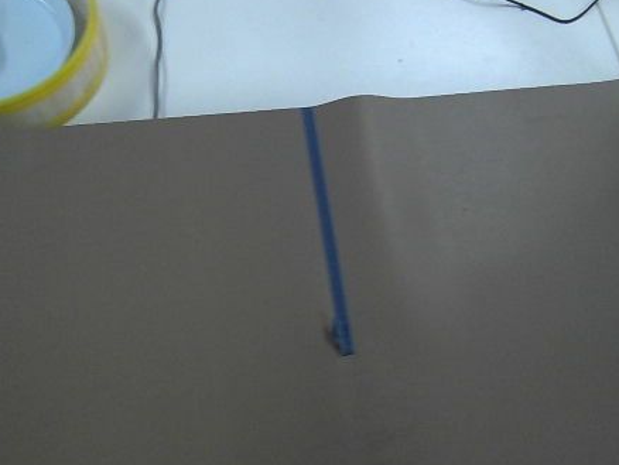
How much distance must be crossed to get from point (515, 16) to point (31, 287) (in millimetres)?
622

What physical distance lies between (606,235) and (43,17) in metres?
0.553

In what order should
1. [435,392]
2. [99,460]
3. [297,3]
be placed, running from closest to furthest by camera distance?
[99,460]
[435,392]
[297,3]

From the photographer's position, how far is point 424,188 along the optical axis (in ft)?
1.840

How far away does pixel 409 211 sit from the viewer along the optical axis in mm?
551

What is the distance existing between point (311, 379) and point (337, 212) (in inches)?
5.49

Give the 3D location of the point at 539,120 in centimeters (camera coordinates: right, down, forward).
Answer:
(21.1, -10.3, 60.0)

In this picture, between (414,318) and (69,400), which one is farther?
(414,318)

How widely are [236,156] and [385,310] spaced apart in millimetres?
180

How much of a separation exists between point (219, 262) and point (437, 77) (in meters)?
0.367

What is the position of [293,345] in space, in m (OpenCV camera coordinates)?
(-0.012, 0.086, 0.497)

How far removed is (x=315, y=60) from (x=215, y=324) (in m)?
0.359

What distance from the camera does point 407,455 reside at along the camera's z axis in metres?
0.470

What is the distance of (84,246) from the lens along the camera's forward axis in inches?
20.18

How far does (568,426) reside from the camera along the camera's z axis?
0.488 m

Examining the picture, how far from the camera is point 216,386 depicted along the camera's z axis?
0.480 m

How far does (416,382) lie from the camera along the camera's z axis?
0.494 m

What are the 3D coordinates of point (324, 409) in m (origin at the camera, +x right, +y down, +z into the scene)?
(0.011, 0.129, 0.480)

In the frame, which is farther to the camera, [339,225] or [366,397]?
[339,225]

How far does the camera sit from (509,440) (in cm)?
48.1

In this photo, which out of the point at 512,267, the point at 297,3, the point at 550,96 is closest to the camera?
the point at 512,267

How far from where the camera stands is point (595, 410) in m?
0.494
